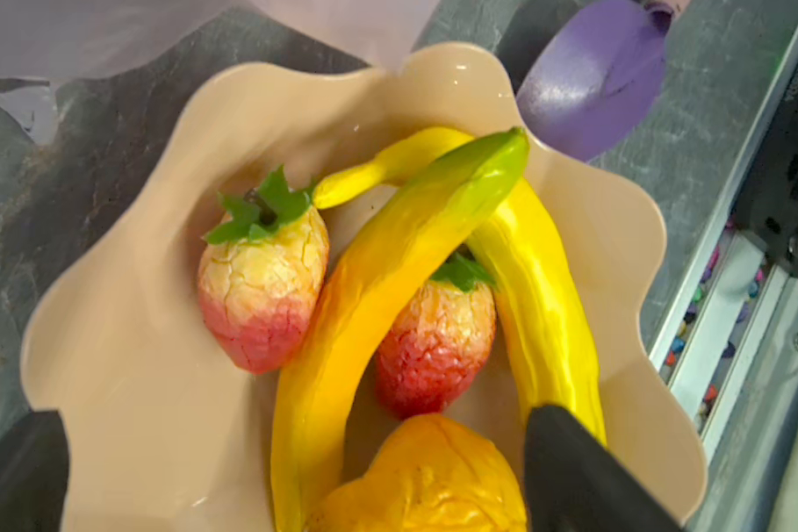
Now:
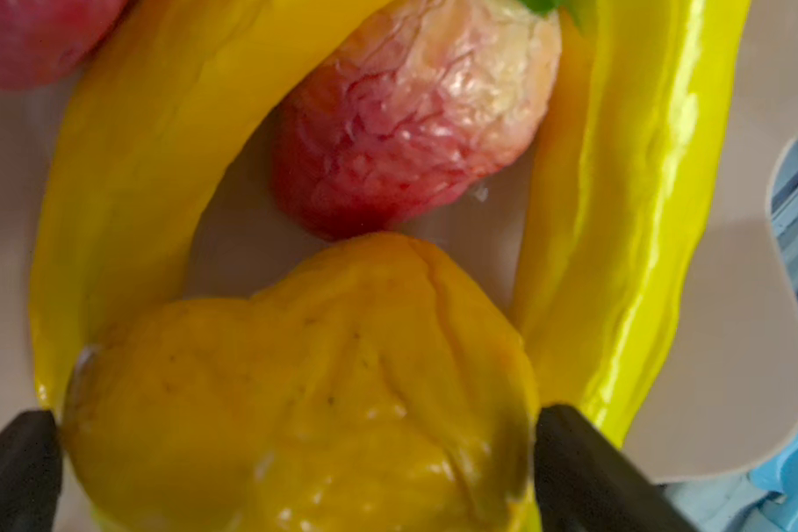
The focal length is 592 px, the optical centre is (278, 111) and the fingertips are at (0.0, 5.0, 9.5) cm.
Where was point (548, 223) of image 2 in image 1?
[520, 387]
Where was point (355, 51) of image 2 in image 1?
[398, 322]
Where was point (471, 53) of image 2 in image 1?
[445, 314]
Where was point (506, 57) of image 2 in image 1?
[461, 312]
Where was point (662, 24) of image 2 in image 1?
[525, 280]
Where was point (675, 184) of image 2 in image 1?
[569, 348]
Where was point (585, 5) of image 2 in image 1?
[496, 278]
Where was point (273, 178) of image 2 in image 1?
[377, 391]
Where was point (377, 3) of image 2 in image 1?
[394, 310]
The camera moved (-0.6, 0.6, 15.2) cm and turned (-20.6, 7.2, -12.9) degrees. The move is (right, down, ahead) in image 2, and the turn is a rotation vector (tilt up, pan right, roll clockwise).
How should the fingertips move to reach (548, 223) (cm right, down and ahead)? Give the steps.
In image 1: (520, 387)
Lens distortion: small
Corrected for the turn = (520, 387) rotated by (20.6, -7.2, 12.9) degrees = (382, 185)
Parallax in x = 382 - 548 = -166 px
Pixels from centre = 382 - 278 = 104 px
Depth = (focal length * move right - pixels from centre * move ahead) / parallax = (592 * (-0.6) - 104 * 15.2) / (-166) = (-355.2 - 1580.8) / (-166) = -1936 / (-166) = 11.7 cm
Right of the camera = (x - centre x) * depth / focal length = (548 - 278) * 11.7 / 592 = 5.3 cm
Down from the camera = (y - centre y) * depth / focal length = (223 - 111) * 11.7 / 592 = 2.2 cm
From the fingertips = (right, down, depth) - fingertips = (5.3, 2.2, 11.7) - (0.0, 5.0, 9.5) = (5.3, -2.8, 2.2) cm
Would the fingertips close on that exact spot? no
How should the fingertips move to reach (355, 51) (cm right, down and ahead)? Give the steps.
In image 1: (398, 322)
Lens distortion: small, but non-square pixels can throw off triangulation
Depth by eye: about 10.4 cm
Right of the camera = (x - centre x) * depth / focal length = (355 - 278) * 10.4 / 592 = 1.4 cm
Down from the camera = (y - centre y) * depth / focal length = (51 - 111) * 10.4 / 592 = -1.1 cm
From the fingertips = (right, down, depth) - fingertips = (1.4, -1.1, 10.4) - (0.0, 5.0, 9.5) = (1.4, -6.1, 0.9) cm
Would the fingertips close on that exact spot? no
